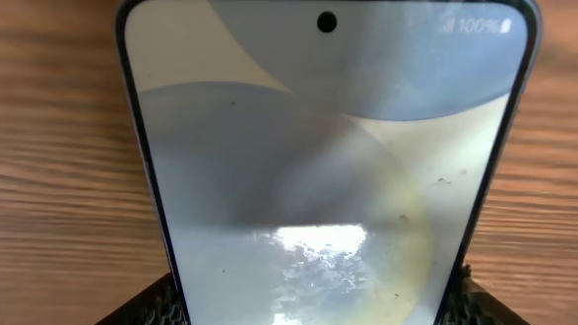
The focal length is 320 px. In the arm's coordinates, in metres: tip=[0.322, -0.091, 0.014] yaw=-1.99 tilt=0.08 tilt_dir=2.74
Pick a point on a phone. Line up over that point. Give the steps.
Phone: at (320, 148)
Going straight down, the gripper lands at: (297, 291)
Gap right in the picture ≈ 0.004 m
Gap up in the picture ≈ 0.049 m
Picture right, in the arm's axes = (cos(yaw), sin(yaw)) = (cos(-1.99), sin(-1.99)) = (-0.407, -0.913)
Picture up, in the arm's axes = (-sin(yaw), cos(yaw)) = (0.913, -0.407)
Move = gap right · picture right + gap up · picture up = 0.004 · (-0.407, -0.913) + 0.049 · (0.913, -0.407) = (0.043, -0.024) m
New position = tip + move = (0.322, -0.091) + (0.043, -0.024) = (0.365, -0.115) m
Distance to move = √(0.043² + (-0.024)²) = 0.049 m
Lined up to begin with (within 0.02 m)? 0.049 ≥ 0.02, so no
